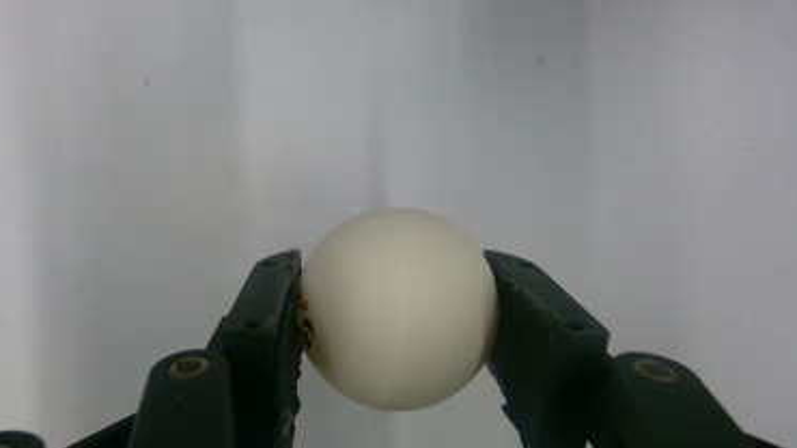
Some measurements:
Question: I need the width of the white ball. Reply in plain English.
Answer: Best guess: 3.3 centimetres.

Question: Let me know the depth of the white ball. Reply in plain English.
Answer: I'd say 7.1 centimetres.

